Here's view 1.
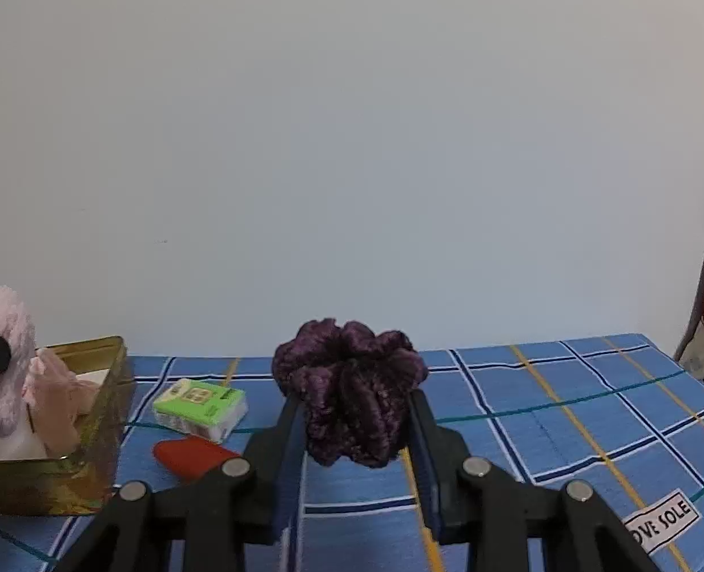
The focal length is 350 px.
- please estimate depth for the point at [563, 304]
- Depth: 37.2 cm.
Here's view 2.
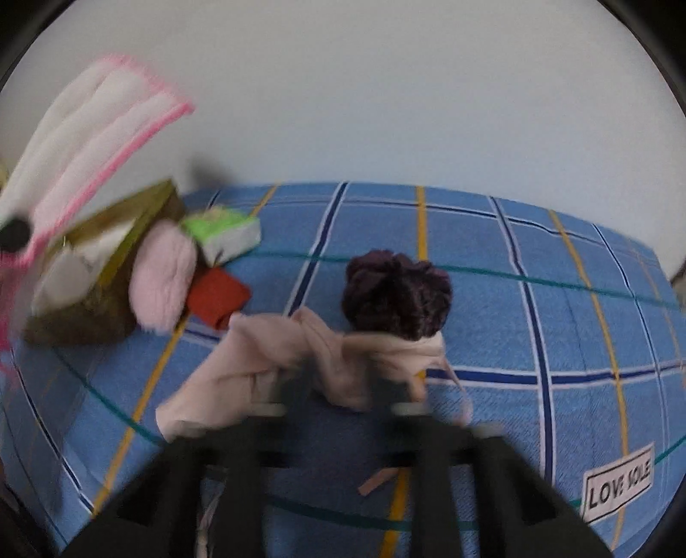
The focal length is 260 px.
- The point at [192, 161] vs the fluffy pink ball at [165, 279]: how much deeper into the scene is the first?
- About 14.8 cm further away.
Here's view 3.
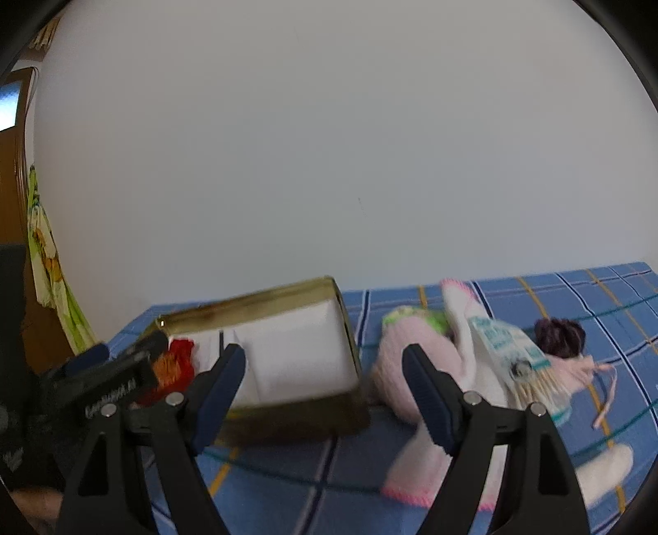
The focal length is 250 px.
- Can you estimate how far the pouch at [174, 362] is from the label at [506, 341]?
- I get 31.1 cm.
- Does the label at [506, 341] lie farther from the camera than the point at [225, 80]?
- no
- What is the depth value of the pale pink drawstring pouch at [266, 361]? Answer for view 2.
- Estimated at 11.1 cm.
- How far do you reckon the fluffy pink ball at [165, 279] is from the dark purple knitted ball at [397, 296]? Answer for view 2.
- About 13.2 cm.
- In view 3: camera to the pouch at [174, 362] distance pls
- Somewhere near 23.1 cm.
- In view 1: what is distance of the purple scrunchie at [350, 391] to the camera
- 12.0 cm, roughly.
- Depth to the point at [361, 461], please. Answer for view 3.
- Its depth is about 13.7 cm.
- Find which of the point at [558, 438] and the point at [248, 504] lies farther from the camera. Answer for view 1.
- I think the point at [558, 438].
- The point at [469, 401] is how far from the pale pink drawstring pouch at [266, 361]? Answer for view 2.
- I'd say 10.0 cm.
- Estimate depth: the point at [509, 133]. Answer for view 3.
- 20.6 cm or so.
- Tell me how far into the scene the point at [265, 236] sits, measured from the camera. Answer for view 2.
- It's 21.5 cm away.
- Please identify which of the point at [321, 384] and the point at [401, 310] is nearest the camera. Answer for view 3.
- The point at [321, 384] is the nearer one.
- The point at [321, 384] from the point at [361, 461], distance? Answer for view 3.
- Around 8.3 cm.
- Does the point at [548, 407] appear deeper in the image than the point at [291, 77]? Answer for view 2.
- no
